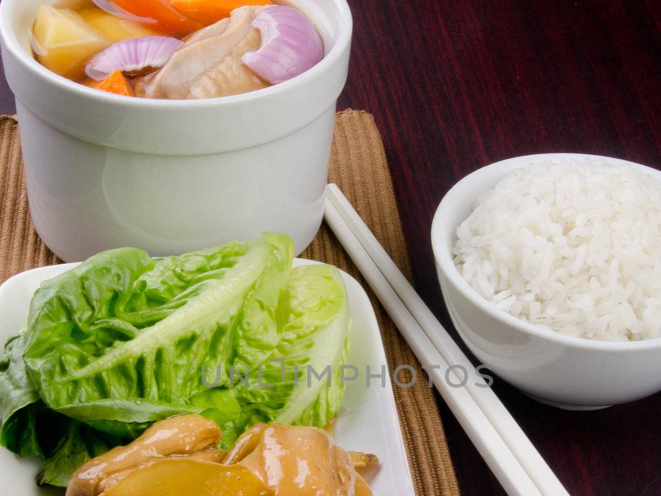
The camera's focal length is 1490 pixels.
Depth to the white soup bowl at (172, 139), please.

50.2cm

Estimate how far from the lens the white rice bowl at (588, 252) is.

52.8cm

